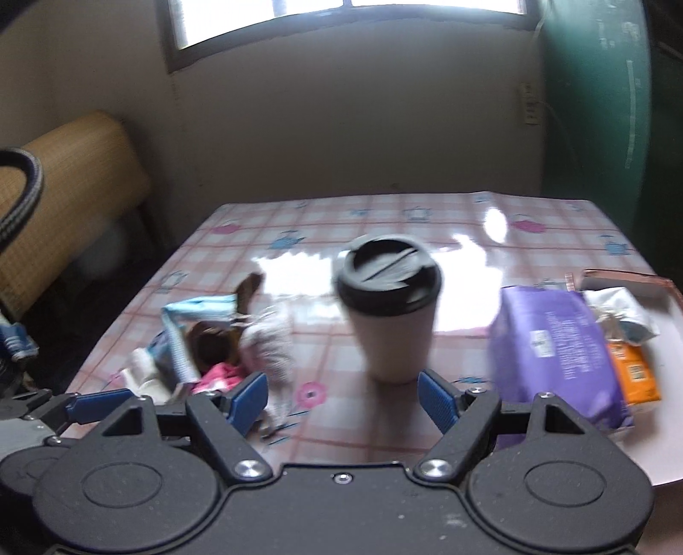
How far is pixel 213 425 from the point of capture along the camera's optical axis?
0.236 ft

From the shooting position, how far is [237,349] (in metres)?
0.316

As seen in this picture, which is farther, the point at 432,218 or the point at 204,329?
the point at 432,218

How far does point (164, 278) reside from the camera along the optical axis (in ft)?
1.590

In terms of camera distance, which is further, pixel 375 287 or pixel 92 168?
pixel 92 168

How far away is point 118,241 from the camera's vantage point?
47.62 inches

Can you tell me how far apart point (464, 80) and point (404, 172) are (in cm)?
42.2

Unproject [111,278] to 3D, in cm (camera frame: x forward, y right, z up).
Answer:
(126.8, -115.1, 11.2)

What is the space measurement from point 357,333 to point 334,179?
1.005 meters

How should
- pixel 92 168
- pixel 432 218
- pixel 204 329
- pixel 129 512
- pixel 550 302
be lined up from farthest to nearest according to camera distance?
pixel 92 168, pixel 432 218, pixel 204 329, pixel 550 302, pixel 129 512

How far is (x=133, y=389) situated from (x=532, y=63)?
1.369m

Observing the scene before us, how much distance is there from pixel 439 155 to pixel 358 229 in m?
0.731

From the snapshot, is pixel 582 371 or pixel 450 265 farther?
pixel 450 265

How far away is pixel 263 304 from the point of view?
0.406 metres

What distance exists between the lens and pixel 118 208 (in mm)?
864

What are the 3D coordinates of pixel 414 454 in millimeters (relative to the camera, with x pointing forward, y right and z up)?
(228, 57, -123)

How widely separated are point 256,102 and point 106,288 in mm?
1097

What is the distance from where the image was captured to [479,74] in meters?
0.813

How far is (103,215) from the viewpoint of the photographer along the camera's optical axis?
804 mm

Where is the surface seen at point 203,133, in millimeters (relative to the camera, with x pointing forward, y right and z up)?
(1018, -540, 644)

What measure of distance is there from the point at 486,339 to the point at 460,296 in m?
0.072

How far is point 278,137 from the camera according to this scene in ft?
3.384

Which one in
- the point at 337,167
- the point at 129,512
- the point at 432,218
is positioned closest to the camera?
the point at 129,512
